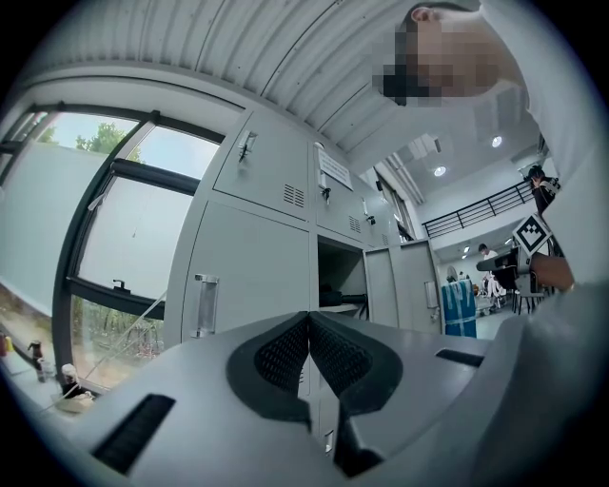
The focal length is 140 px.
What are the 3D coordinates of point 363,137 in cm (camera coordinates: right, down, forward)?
(70.2, -127.3, 142.9)

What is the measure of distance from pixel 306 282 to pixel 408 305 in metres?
0.372

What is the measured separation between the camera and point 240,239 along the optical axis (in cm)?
27.6

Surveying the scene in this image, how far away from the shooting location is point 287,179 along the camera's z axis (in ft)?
1.348

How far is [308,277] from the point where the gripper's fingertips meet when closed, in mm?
246

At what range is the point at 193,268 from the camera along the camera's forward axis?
8.20 inches

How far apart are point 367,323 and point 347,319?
0.61 inches

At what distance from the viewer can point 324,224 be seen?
452 millimetres

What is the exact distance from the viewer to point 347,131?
54.80 inches

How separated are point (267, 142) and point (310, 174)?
0.605 ft

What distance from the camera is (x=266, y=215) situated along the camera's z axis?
0.331 metres

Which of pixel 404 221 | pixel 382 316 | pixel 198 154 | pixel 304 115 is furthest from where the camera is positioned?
pixel 404 221

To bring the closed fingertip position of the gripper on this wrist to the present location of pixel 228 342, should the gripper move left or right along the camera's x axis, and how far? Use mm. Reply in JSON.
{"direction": "left", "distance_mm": 48}

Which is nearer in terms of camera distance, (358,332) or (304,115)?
(358,332)

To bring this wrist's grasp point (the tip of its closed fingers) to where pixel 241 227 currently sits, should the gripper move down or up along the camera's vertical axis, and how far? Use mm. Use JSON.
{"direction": "up", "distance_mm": 85}

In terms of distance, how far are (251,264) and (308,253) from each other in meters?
0.154

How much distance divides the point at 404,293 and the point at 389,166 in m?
4.862

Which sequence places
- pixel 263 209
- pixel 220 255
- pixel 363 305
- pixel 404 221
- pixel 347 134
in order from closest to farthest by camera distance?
pixel 220 255, pixel 263 209, pixel 363 305, pixel 347 134, pixel 404 221

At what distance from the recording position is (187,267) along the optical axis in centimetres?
20.3

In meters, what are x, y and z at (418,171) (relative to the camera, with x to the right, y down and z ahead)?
(3.970, -2.523, 3.991)

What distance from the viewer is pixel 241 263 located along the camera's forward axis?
263 mm

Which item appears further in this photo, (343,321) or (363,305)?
(363,305)

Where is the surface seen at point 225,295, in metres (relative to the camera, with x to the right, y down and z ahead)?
(-0.143, 0.093, 0.228)

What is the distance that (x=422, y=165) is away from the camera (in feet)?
12.111

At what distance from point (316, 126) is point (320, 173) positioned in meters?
1.326

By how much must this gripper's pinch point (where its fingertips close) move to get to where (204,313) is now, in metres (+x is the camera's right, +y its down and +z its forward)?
(-0.178, 0.065, 0.087)

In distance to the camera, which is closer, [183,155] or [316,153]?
[316,153]
